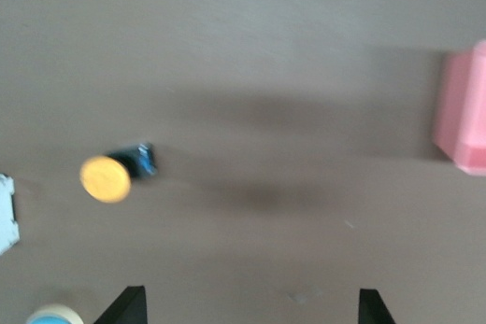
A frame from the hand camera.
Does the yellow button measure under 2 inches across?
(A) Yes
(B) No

(A) Yes

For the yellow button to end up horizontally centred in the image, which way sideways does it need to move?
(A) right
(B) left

(A) right

